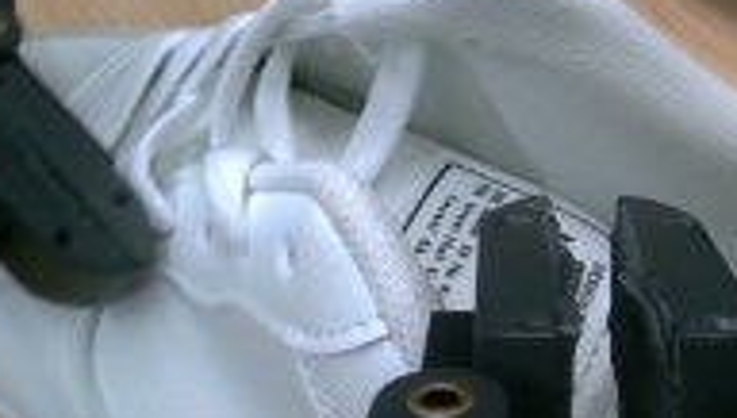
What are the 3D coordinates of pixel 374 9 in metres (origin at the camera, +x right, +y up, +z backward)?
(0.001, 0.033, -0.140)

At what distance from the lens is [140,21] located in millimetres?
328

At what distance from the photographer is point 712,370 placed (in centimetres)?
7.0

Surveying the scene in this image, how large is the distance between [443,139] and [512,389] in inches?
3.32

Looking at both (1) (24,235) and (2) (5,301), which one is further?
(2) (5,301)

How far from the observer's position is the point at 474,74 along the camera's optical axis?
0.14 metres

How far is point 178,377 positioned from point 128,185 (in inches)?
1.43

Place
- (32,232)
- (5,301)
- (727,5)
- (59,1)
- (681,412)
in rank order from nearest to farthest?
(681,412), (32,232), (5,301), (727,5), (59,1)

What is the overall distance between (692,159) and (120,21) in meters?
0.26

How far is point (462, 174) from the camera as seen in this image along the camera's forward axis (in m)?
0.15

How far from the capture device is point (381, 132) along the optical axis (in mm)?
148

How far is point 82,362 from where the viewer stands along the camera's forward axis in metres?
0.17

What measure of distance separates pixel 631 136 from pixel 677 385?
66mm

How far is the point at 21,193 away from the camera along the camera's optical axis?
13.0 centimetres

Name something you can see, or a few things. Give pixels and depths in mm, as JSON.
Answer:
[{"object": "labelled tongue", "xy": [447, 205], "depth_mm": 143}]

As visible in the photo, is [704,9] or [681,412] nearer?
[681,412]

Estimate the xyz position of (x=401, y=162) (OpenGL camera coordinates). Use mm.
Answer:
(6, 8, -152)

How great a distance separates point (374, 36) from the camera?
0.15 m
